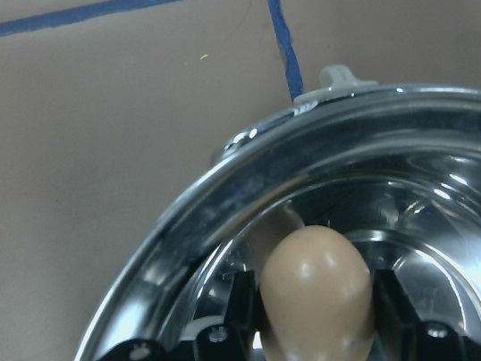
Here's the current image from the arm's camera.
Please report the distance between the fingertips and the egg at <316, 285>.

The fingertips are 31 mm from the egg at <316, 285>.

